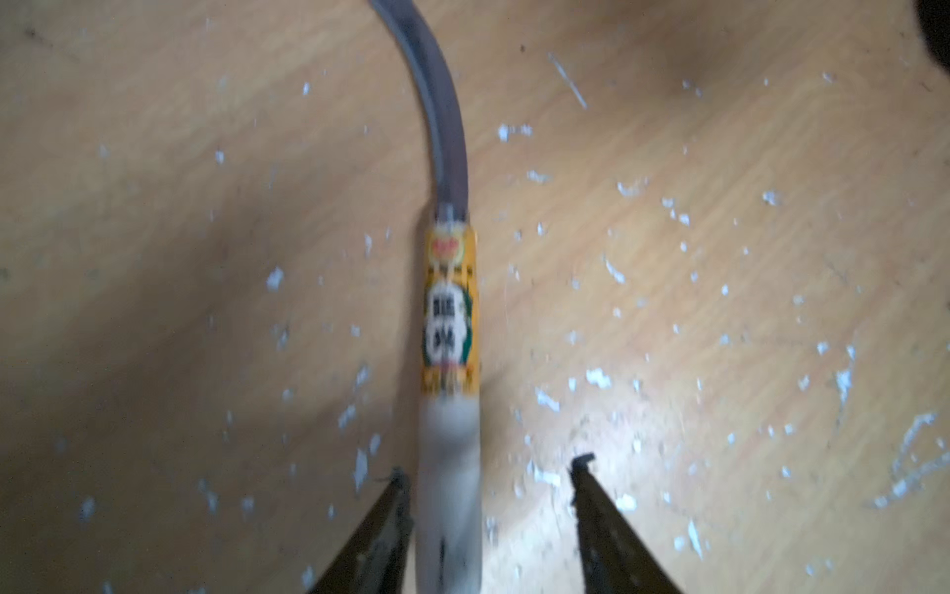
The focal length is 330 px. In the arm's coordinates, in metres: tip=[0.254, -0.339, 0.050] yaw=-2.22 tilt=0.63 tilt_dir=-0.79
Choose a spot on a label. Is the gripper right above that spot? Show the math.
Label: pixel (450, 332)
Going straight down, the gripper lands at: (479, 462)
Error right in the picture ≈ -0.010 m
Error up in the picture ≈ 0.044 m
Picture right, in the arm's axes = (cos(yaw), sin(yaw)) = (cos(-2.22), sin(-2.22)) = (-0.605, -0.797)
Picture up, in the arm's axes = (-sin(yaw), cos(yaw)) = (0.797, -0.605)
Move = error right · picture right + error up · picture up = -0.010 · (-0.605, -0.797) + 0.044 · (0.797, -0.605) = (0.041, -0.019) m
Target = tip + move = (0.254, -0.339) + (0.041, -0.019) = (0.295, -0.358) m
Length of the move = √(0.041² + (-0.019)²) = 0.045 m
Lined up (within 0.02 m)? 0.045 ≥ 0.02, so no
